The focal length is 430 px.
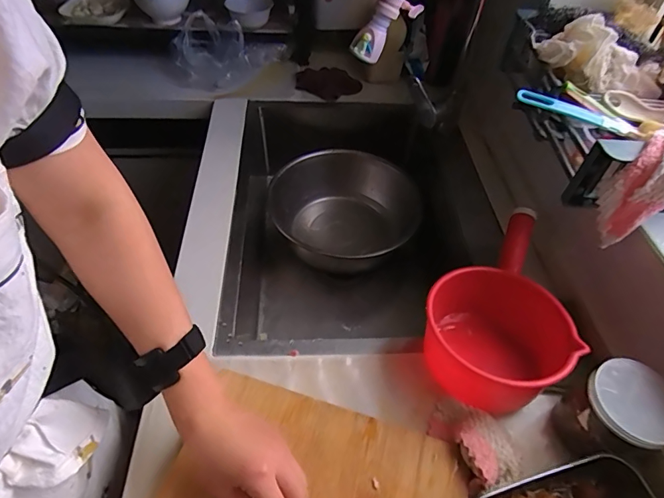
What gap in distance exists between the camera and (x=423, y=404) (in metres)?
0.519

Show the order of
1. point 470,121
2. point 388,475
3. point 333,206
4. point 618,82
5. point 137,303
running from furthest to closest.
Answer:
point 333,206 → point 470,121 → point 618,82 → point 388,475 → point 137,303

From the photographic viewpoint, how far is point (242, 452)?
0.371 metres

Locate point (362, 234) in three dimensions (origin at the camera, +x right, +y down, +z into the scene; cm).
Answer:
(6.8, -3.4, 96.7)

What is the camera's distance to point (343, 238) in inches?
37.72

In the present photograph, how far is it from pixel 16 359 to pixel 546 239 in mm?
679

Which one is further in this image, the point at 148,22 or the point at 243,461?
the point at 148,22

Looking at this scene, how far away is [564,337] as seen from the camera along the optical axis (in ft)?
1.793

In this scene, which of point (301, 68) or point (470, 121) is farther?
point (301, 68)

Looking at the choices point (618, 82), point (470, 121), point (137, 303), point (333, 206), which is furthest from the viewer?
point (333, 206)

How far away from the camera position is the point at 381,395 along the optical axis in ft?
1.734

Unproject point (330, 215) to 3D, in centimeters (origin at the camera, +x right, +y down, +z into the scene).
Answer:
(-0.5, -7.9, 99.0)

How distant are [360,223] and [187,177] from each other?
1.514 ft

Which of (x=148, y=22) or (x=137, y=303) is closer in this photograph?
(x=137, y=303)

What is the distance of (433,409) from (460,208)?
49.7cm

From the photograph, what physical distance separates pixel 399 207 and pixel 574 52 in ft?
1.557

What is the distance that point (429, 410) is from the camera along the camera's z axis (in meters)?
0.515

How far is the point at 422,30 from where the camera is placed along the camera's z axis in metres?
0.947

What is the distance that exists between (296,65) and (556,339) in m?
0.848

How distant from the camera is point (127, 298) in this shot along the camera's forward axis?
360mm

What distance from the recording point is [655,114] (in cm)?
56.9

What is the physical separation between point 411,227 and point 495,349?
0.419m

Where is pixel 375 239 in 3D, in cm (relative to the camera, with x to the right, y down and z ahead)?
(9.6, -2.3, 96.2)
